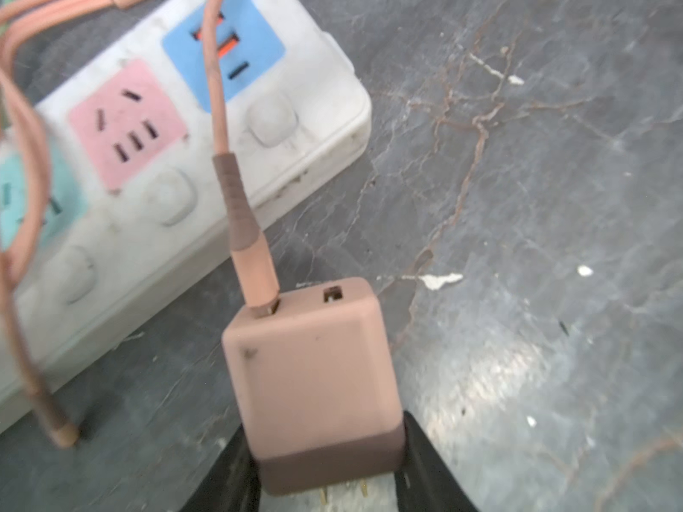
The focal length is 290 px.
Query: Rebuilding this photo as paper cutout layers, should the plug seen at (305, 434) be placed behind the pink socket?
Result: no
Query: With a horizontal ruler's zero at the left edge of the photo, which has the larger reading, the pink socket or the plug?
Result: the plug
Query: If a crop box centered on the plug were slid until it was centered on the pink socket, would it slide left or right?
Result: left
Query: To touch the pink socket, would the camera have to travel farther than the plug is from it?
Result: yes
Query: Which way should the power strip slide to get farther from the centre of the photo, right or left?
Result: left
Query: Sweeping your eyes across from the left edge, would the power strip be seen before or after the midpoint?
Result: before
